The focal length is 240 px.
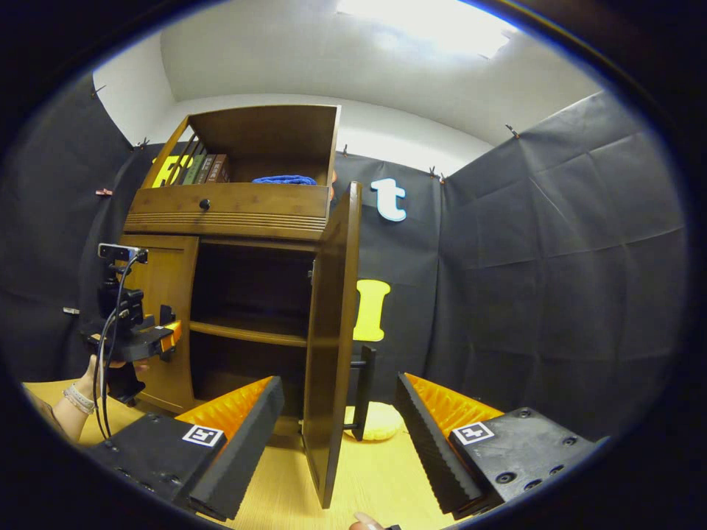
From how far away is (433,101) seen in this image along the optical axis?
1.746 m

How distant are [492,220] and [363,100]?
1.959 m

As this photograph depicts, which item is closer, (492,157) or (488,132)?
(492,157)

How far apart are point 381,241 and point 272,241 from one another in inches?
28.15

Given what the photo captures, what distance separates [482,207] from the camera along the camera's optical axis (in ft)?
3.136

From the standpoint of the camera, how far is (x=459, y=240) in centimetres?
106.7

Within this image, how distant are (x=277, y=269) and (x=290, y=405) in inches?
21.13

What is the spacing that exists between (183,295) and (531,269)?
41.72 inches

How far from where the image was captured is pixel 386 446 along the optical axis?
0.480 metres

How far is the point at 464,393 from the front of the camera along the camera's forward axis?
0.801 meters

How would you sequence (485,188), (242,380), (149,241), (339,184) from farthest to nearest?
(339,184), (485,188), (242,380), (149,241)

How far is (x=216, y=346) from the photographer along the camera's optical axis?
0.702 metres

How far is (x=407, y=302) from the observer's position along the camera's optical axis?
1.100m

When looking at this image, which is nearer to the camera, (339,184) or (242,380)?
(242,380)

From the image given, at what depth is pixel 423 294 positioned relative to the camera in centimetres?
112.3

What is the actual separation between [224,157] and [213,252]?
19.28 inches

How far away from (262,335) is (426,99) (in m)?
2.608

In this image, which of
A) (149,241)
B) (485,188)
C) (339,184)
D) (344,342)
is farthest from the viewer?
(339,184)

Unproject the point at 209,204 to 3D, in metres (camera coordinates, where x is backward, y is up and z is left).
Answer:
(-0.449, 0.160, 0.324)

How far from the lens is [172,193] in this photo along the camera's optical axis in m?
0.446

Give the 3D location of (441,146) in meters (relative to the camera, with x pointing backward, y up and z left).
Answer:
(-1.887, 1.286, -0.859)

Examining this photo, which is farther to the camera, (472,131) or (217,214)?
(472,131)

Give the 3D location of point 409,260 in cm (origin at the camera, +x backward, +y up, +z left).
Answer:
(-113.2, 2.3, -27.3)
